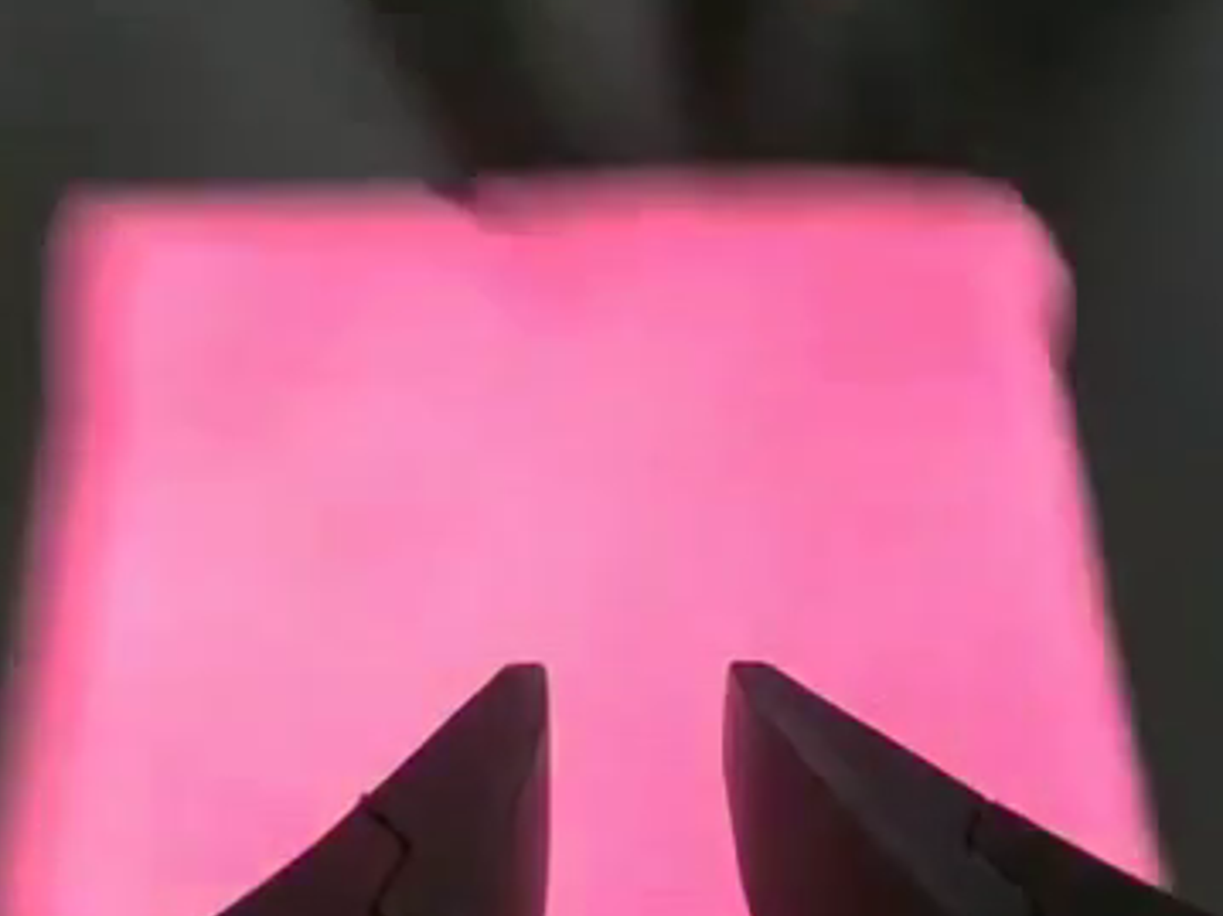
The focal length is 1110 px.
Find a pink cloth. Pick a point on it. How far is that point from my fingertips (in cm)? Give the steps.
Where the fingertips would meet: at (643, 722), depth ≈ 11.0 cm
Pink cloth: at (618, 430), depth ≈ 18.1 cm
Forward = object depth − fingertip depth = 18.1 − 11.0 = 7.1 cm
Right of the fingertips ≈ 0.3 cm
Down from the fingertips ≈ -3.5 cm
Straight-line distance = √(forward² + right² + down²) = √(7.1² + 0.3² + (-3.5)²) = 7.9 cm
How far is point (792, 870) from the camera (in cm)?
8.5
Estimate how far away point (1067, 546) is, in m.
0.18
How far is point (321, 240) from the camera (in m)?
0.21
